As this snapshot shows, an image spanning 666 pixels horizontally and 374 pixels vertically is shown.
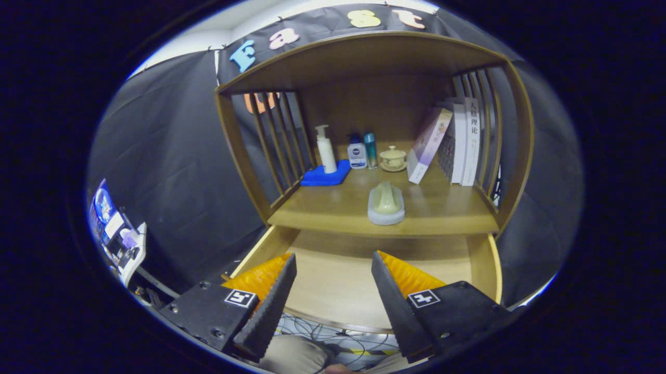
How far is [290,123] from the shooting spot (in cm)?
48.7

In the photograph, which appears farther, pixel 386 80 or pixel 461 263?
pixel 386 80

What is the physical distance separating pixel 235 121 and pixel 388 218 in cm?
39.3

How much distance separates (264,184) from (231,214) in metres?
0.363

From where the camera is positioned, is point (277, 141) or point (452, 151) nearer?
point (452, 151)

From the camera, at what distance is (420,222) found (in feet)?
0.971

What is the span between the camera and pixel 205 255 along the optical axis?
0.831 meters

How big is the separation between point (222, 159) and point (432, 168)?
3.878ft

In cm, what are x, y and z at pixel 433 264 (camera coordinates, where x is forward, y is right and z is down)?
(29.9, 22.0, 20.0)

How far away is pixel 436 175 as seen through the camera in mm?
444

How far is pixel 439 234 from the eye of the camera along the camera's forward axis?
25.4cm

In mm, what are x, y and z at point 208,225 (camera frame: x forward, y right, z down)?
(875, -892, 289)

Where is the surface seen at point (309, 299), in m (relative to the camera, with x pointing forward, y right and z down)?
(0.282, -0.061, 0.276)

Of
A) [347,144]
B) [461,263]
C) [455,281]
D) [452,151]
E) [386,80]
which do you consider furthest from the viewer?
[347,144]

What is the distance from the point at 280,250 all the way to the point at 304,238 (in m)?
0.088

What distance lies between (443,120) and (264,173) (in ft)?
3.717

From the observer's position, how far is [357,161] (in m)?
0.567

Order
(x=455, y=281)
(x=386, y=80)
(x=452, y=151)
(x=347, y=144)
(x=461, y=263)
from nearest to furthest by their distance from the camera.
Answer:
1. (x=455, y=281)
2. (x=461, y=263)
3. (x=452, y=151)
4. (x=386, y=80)
5. (x=347, y=144)

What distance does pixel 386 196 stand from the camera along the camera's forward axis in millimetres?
319

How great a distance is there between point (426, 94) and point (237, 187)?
4.054 feet

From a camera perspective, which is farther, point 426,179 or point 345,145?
point 345,145

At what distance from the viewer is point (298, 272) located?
14.03 inches

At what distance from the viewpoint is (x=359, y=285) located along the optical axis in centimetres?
30.2
